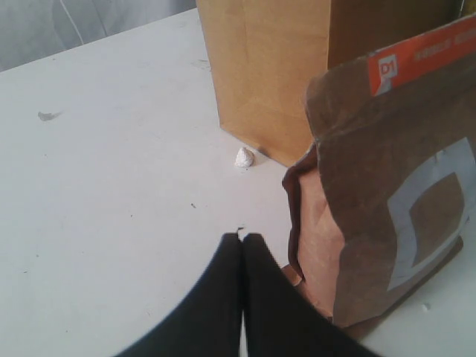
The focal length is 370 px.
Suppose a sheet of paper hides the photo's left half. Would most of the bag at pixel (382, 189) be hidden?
no
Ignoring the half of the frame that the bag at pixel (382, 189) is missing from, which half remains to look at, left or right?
right
